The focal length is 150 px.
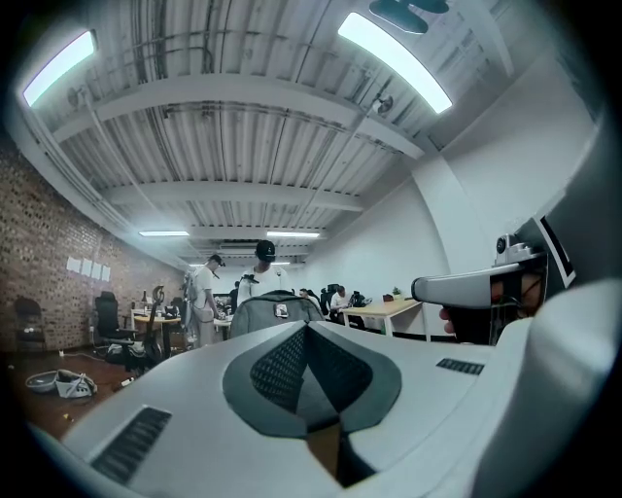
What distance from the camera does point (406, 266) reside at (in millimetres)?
2095

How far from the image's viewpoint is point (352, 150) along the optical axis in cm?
182.7

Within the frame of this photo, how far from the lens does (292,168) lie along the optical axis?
207.3 centimetres

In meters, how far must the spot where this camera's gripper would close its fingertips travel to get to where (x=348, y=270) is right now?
3.44

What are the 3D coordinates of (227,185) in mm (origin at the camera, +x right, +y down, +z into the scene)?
(-1221, -965, 2043)

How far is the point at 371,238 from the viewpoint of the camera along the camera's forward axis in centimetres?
274.5

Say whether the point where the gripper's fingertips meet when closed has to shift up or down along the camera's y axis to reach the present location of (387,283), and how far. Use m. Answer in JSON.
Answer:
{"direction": "down", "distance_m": 0.598}

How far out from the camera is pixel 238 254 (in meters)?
4.03

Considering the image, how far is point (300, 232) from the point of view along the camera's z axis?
10.193 ft

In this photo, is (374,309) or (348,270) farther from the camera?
(348,270)

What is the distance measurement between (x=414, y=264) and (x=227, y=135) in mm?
3088

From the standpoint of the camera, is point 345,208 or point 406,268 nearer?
point 406,268

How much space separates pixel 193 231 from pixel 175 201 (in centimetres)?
102.3

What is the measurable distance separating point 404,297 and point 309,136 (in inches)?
108.10

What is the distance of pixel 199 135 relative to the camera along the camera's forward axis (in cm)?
126.2

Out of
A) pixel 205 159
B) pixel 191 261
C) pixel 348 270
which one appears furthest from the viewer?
pixel 191 261

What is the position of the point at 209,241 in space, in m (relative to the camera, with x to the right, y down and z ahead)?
(-2.783, -0.161, 3.797)

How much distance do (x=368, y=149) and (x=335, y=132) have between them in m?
0.60

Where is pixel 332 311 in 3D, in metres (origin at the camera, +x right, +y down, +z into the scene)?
(0.514, 1.267, 2.741)

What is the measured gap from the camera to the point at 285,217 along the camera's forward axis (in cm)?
339.0

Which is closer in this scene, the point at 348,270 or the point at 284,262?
the point at 348,270

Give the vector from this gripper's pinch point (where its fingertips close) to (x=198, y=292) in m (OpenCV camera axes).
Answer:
(-1.518, 0.578, 1.647)

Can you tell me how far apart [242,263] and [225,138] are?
3548 mm

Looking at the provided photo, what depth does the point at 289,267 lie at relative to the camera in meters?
4.98

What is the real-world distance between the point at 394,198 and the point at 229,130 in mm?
2584

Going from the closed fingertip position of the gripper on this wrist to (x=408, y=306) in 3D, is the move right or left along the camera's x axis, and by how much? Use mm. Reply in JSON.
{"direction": "right", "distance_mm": 1325}

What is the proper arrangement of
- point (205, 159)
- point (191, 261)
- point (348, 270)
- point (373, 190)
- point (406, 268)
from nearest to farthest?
1. point (205, 159)
2. point (406, 268)
3. point (373, 190)
4. point (348, 270)
5. point (191, 261)
